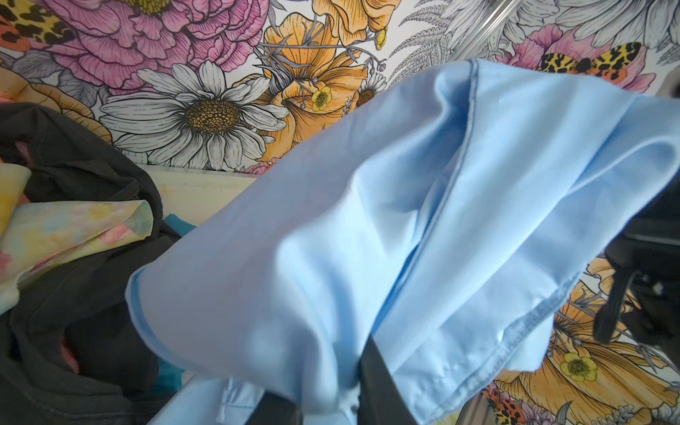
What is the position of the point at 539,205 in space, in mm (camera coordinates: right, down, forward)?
(81, 0, 93)

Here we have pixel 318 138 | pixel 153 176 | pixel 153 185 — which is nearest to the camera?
pixel 318 138

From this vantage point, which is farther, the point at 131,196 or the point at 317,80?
the point at 317,80

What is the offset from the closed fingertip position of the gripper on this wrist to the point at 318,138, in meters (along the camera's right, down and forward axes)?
(-0.006, -0.081, 0.023)

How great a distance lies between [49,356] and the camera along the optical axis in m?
0.174

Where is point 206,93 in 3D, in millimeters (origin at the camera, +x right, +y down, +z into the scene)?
(-241, -200, 459)

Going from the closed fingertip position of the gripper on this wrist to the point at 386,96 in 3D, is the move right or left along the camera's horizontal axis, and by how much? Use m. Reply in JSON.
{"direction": "right", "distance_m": 0.026}

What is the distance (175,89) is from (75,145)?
168mm

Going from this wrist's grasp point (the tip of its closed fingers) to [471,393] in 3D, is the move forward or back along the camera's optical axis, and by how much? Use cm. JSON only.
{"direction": "forward", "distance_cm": 3.6}

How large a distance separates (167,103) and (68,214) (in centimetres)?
25.9

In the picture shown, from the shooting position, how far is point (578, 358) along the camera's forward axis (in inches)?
21.61

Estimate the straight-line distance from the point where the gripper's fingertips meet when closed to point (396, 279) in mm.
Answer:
35

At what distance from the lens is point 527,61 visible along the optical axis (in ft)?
1.975

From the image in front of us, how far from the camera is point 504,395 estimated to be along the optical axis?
0.643 metres

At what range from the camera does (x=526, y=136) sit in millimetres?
99

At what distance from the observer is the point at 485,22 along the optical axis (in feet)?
2.121

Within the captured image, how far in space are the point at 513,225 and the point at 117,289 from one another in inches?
13.30

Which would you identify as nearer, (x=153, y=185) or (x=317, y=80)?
(x=153, y=185)

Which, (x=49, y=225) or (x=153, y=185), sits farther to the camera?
(x=153, y=185)

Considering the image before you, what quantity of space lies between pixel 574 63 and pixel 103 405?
36.69 inches

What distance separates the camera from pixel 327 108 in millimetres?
633

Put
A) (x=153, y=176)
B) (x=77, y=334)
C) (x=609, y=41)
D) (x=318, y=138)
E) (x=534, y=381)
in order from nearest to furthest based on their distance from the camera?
(x=318, y=138)
(x=77, y=334)
(x=153, y=176)
(x=609, y=41)
(x=534, y=381)

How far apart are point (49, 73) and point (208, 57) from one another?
0.214m

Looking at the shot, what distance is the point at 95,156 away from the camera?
1.217 ft

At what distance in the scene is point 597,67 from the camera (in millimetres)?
521

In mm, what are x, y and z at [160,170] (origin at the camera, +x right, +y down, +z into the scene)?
(-369, -69, 516)

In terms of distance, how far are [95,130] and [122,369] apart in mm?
384
